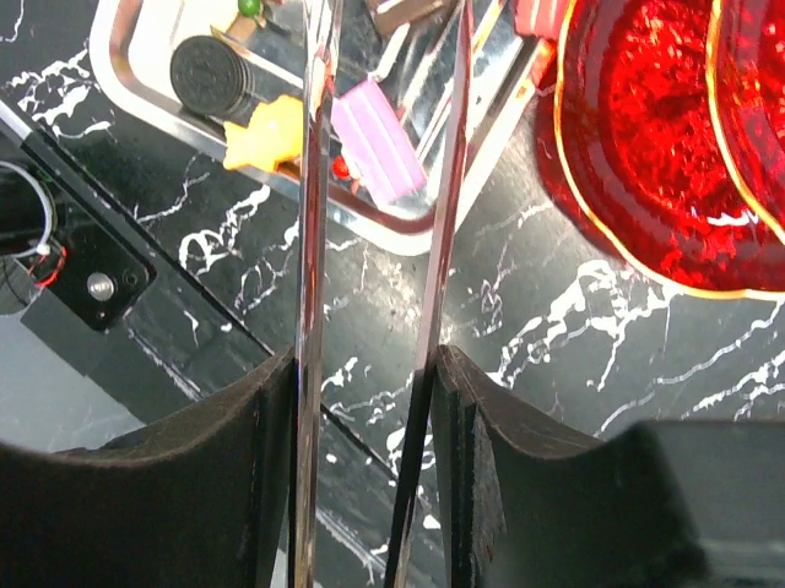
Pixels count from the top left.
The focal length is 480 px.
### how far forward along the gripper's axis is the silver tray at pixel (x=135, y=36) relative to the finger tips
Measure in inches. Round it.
That'd be 10 in.

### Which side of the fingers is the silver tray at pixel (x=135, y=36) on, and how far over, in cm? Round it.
I'd say 15 cm left.

